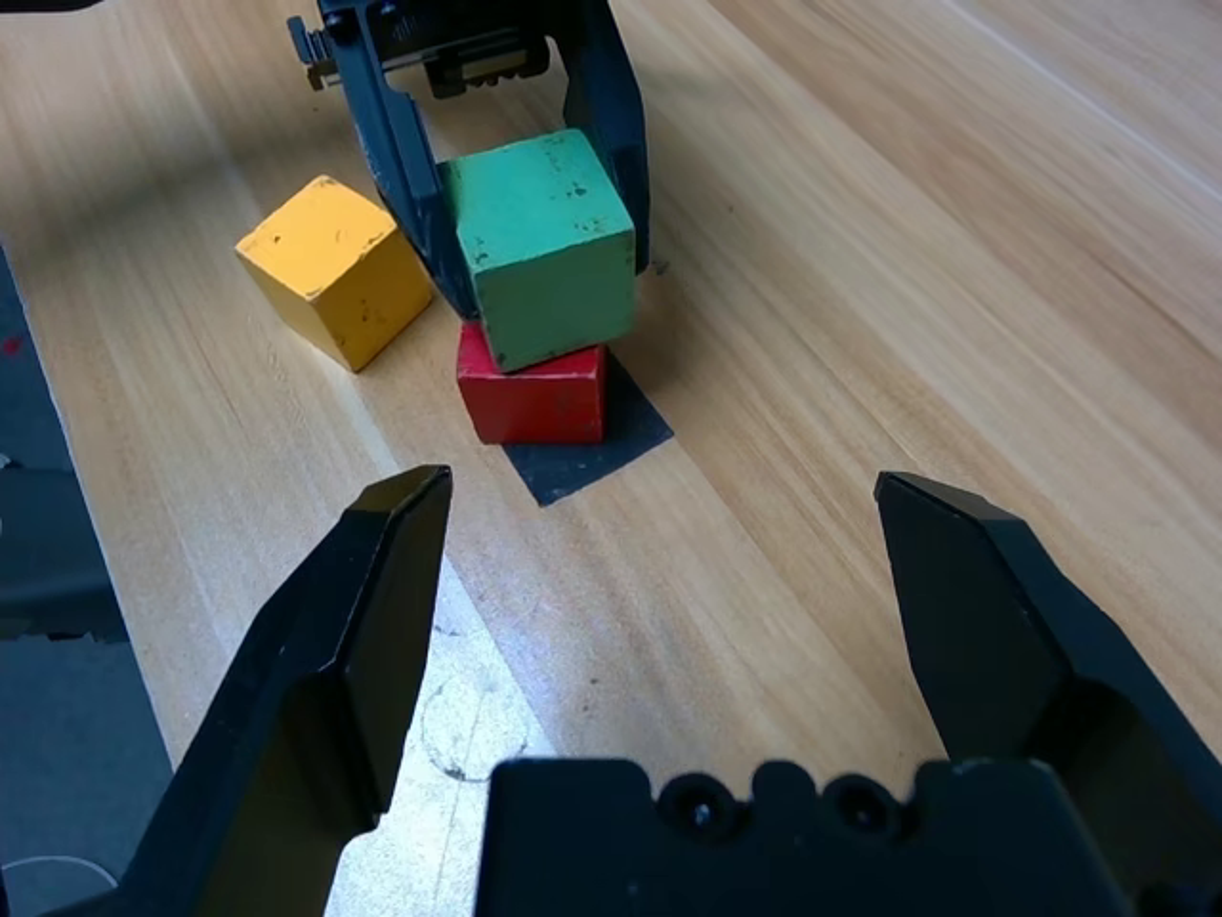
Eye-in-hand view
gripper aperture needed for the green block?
4.1 centimetres.
